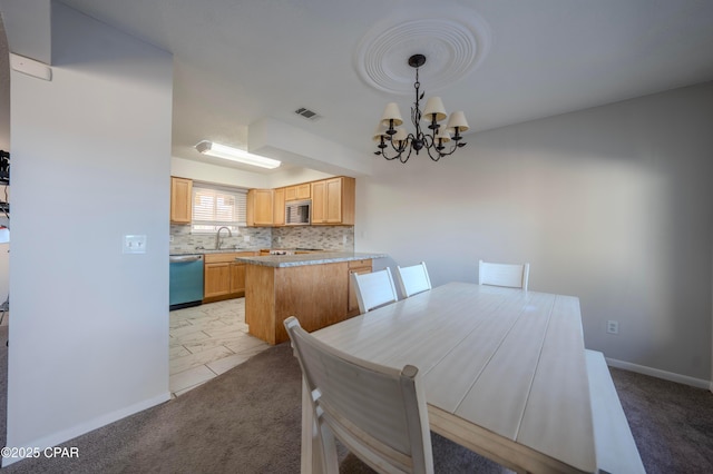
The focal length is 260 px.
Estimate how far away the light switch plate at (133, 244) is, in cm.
167.4
